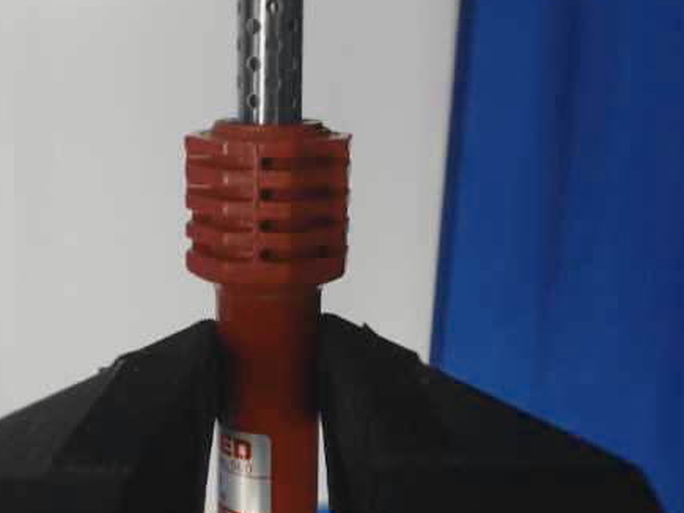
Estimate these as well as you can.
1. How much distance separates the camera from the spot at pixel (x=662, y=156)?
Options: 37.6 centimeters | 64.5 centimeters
37.6 centimeters
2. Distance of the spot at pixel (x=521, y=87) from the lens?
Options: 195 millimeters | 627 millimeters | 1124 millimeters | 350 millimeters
350 millimeters
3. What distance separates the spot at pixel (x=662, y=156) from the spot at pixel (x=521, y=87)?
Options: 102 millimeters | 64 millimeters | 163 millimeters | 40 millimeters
64 millimeters
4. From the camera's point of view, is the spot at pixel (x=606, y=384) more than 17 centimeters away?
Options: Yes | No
Yes
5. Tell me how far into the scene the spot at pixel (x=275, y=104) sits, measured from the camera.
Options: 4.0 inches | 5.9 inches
5.9 inches
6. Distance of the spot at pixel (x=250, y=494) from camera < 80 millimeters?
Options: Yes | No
No
